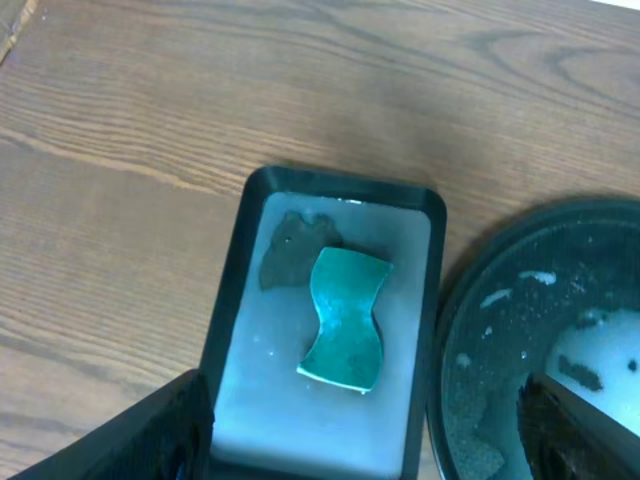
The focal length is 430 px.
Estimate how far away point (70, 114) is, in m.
0.469
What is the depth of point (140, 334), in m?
0.399
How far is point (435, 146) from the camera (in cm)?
45.5
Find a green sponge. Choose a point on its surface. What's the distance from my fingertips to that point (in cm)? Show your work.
Where the fingertips would meet: pixel (360, 393), depth: about 9.5 cm
Green sponge: pixel (343, 360), depth: about 36.2 cm
Ahead = object depth - fingertip depth = 36.2 - 9.5 = 26.7 cm
Right of the fingertips: about -1.7 cm
Down from the fingertips: about 6.7 cm
Straight-line distance = sqrt(ahead^2 + right^2 + down^2) = sqrt(26.7^2 + (-1.7)^2 + 6.7^2) = 27.6 cm
